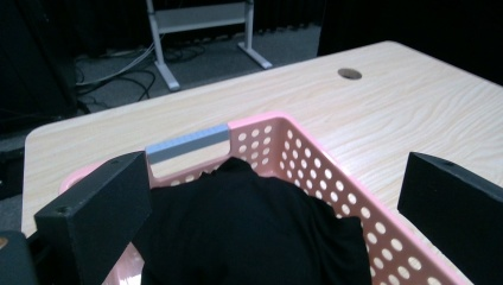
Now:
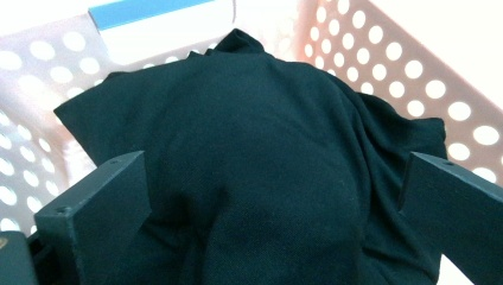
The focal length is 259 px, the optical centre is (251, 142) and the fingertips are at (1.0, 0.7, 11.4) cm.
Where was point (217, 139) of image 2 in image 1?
[220, 233]
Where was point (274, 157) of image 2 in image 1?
[255, 244]
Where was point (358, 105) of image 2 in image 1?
[312, 206]
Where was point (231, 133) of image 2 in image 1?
[229, 229]
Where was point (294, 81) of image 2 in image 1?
[268, 191]
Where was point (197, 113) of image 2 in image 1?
[208, 216]
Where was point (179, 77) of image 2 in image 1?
[195, 192]
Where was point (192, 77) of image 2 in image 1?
[204, 191]
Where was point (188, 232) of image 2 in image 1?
out of view
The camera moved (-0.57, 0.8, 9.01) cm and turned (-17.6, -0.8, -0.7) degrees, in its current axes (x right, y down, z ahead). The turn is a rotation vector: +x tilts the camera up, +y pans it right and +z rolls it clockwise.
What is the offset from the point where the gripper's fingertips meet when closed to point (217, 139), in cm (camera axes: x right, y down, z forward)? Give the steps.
In image 1: (220, 233)
Lens distortion: small
Corrected for the turn = (220, 233) rotated by (17.6, 0.8, 0.7) degrees = (225, 150)
Disparity in y = 150 - 139 = 11 px
Pixels from centre = 150 - 142 = 8 px
Depth = (focal length × move down - pixels from centre × move ahead) / disparity = (259 × 0.8 - 8 × 9.01) / 11 = (207.2 - 72.08) / 11 = 135.12 / 11 = 12.3 cm
Right of the camera = (x - centre x) × depth / focal length = (217 - 251) × 12.3 / 259 = -1.6 cm
Down from the camera = (y - centre y) × depth / focal length = (139 - 142) × 12.3 / 259 = -0.1 cm
Offset = (right, down, depth) - fingertips = (-1.6, -0.1, 12.3) - (1.0, 0.7, 11.4) = (-2.6, -0.8, 0.9) cm
Between the fingers? maybe
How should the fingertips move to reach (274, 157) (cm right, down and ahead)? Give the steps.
In image 1: (255, 244)
Lens distortion: small, but there's too little parallax to triangulate reliably
Depth by eye ≈ 12.0 cm
Right of the camera = (x - centre x) × depth / focal length = (274 - 251) × 12.0 / 259 = 1.1 cm
Down from the camera = (y - centre y) × depth / focal length = (157 - 142) × 12.0 / 259 = 0.7 cm
Offset = (right, down, depth) - fingertips = (1.1, 0.7, 12.0) - (1.0, 0.7, 11.4) = (0.1, 0.0, 0.6) cm
Between the fingers? maybe
